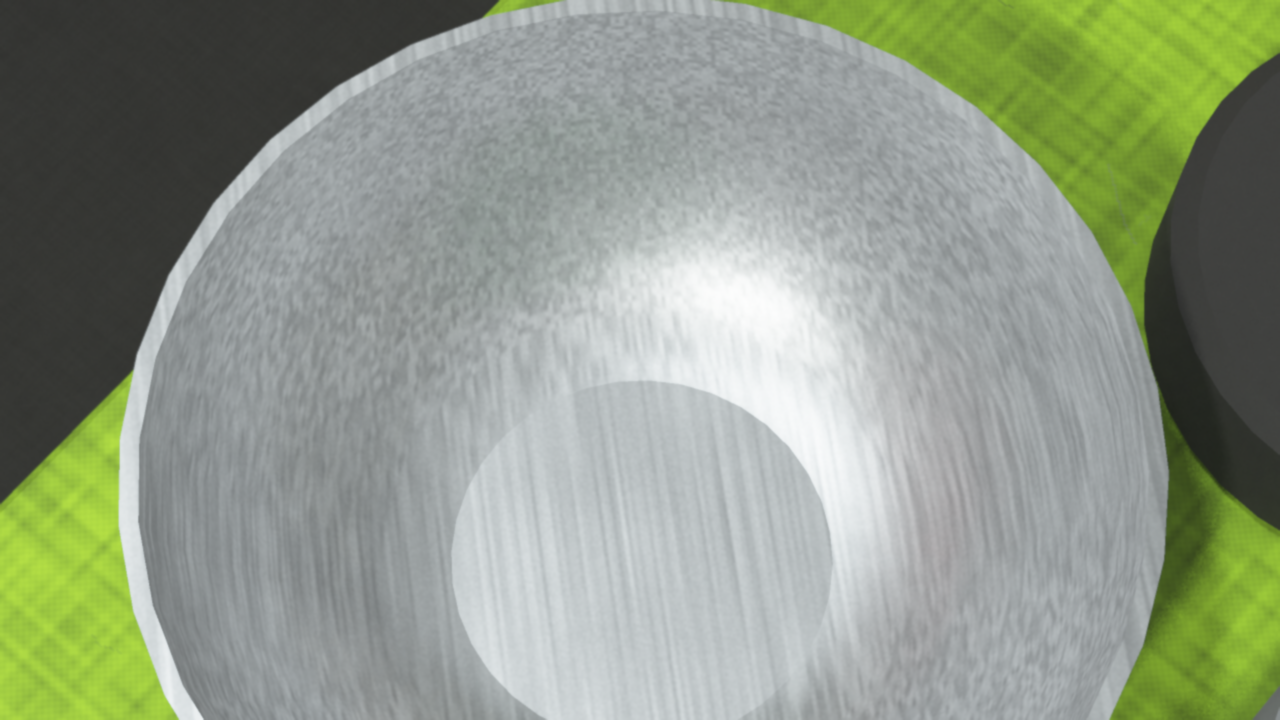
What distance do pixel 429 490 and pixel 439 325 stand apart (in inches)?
1.15

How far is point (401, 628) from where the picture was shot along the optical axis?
482mm

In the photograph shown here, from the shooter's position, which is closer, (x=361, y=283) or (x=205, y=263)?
(x=205, y=263)

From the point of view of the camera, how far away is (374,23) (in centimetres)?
138.5

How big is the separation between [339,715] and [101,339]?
0.885m

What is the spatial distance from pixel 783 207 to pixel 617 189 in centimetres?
2.9

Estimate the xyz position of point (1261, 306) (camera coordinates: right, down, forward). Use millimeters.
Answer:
(105, -9, 473)

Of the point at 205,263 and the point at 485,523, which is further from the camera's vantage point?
the point at 485,523

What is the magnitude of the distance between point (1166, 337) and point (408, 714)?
0.480ft

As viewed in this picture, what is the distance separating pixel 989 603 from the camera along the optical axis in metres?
0.471

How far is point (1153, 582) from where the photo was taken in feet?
1.421

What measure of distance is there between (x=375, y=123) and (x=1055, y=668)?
0.144 metres

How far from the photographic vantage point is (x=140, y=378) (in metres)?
0.445

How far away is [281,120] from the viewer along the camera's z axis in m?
1.365

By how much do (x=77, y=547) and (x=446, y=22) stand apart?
0.914 metres

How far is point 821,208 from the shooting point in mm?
491

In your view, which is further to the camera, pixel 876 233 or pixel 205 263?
pixel 876 233

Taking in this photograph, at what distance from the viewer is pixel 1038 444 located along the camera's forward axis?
0.471 metres

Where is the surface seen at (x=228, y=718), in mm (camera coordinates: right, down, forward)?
(-64, 56, 437)

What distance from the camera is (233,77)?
4.506 feet

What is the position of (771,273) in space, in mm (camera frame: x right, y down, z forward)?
(23, -15, 498)
